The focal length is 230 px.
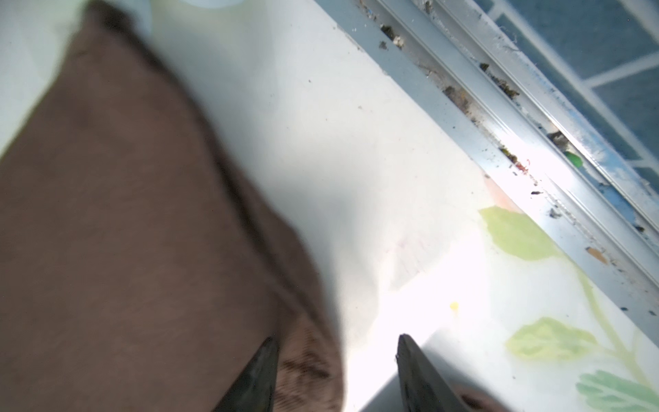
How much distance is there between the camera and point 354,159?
0.356ft

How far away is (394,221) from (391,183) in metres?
0.017

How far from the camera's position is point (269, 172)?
0.360ft

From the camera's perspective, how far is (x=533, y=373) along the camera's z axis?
118 mm

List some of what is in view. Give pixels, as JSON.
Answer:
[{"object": "leg", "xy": [124, 232]}]

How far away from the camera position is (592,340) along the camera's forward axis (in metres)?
0.115

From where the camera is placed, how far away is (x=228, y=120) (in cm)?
10.7

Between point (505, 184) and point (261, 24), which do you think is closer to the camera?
point (261, 24)

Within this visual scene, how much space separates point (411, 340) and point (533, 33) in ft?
0.550

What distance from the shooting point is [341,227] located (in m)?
0.112

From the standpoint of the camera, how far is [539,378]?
11.8 cm

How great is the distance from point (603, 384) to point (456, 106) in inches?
6.04

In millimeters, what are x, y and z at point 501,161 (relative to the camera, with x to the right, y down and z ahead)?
(89, -27, 124)

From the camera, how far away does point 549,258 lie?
111mm

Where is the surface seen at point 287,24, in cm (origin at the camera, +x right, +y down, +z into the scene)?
(-2.1, -7.8, 10.2)

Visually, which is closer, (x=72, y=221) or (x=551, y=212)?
(x=72, y=221)

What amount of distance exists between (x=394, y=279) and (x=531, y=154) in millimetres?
99
